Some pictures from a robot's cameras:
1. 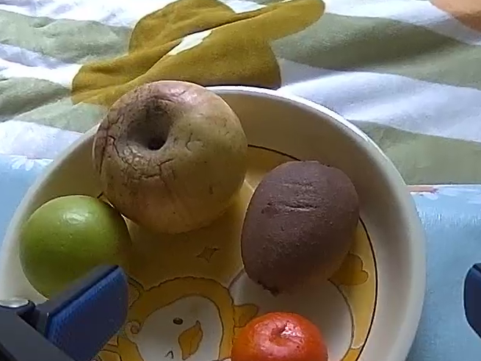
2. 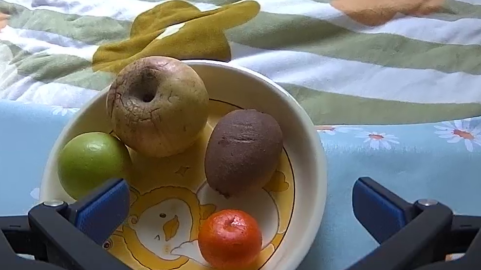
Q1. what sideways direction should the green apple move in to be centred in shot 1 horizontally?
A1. right

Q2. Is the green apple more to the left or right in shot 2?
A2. left

